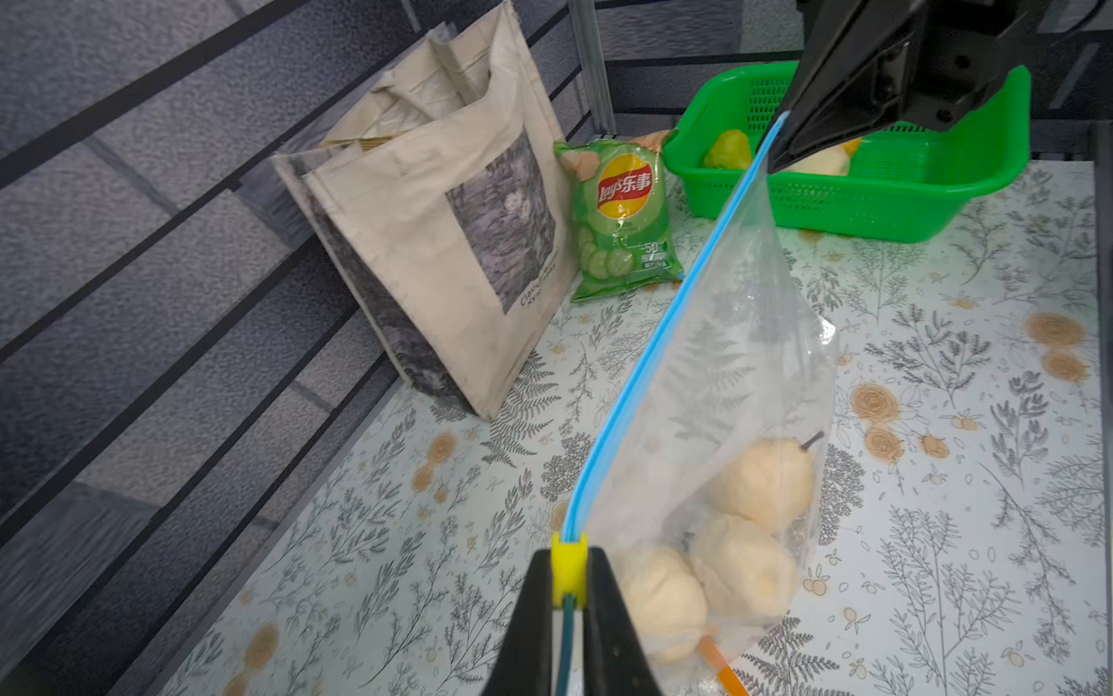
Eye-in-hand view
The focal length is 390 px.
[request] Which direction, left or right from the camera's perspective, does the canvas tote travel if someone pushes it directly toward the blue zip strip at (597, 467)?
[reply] Right
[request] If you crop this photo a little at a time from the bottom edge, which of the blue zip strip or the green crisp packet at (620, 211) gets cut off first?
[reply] The blue zip strip
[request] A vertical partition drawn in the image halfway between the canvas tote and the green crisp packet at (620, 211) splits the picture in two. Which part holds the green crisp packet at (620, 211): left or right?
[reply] Right
